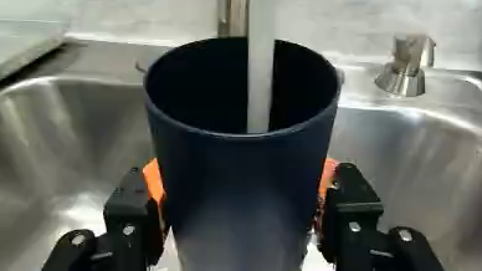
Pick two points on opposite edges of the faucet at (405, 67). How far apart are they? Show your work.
Physical span: about 6.6 cm
Edge pixels: (396, 95), (416, 35)
Span in pixels = sqrt((416 - 396)^2 + (95 - 35)^2) = 63 px
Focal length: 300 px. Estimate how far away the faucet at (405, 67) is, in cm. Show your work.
Distance = focal length * physical span / span in pixels = 300 * 6.6 / 63 = 31.4 cm
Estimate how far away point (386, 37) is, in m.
0.397
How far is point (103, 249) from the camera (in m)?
0.120
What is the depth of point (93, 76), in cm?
36.2
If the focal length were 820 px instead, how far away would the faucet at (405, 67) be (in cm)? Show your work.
Distance = focal length * physical span / span in pixels = 820 * 6.6 / 63 = 85.9 cm
